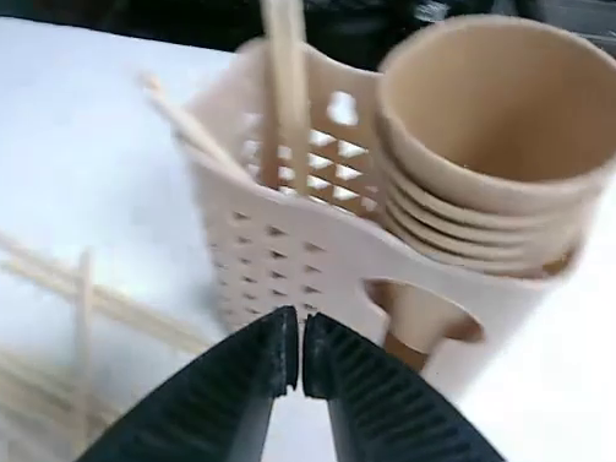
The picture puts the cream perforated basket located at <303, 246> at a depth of 7.9 inches.
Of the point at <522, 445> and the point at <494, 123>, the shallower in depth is the point at <494, 123>.
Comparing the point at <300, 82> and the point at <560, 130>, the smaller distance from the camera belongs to the point at <560, 130>.
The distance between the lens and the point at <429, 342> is 8.7 inches.
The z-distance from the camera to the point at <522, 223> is 5.9 inches.
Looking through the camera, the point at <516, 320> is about 7.3 inches away.
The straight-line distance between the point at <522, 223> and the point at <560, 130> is 1.7 inches.
